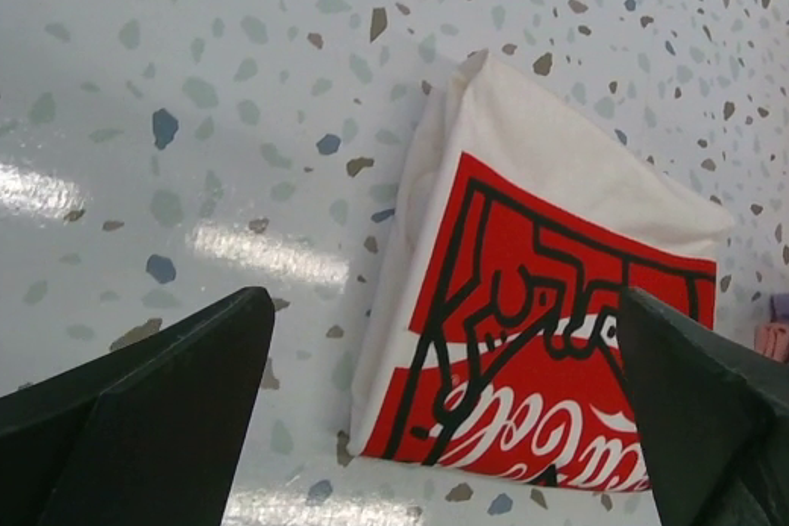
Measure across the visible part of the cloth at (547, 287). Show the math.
Real size ~ 22.8 cm
Edges: (503, 476), (587, 121)
Apparent size = sqrt((587 - 503)**2 + (476 - 121)**2) = 365 px
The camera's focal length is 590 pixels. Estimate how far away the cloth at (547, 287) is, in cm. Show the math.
Depth = focal length * real size / apparent size = 590 * 22.8 / 365 = 36.9 cm
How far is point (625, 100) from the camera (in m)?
0.50
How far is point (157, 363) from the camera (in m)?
0.09
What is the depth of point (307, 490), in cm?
31.5
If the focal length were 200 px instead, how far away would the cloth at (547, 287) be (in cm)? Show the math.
Depth = focal length * real size / apparent size = 200 * 22.8 / 365 = 12.5 cm
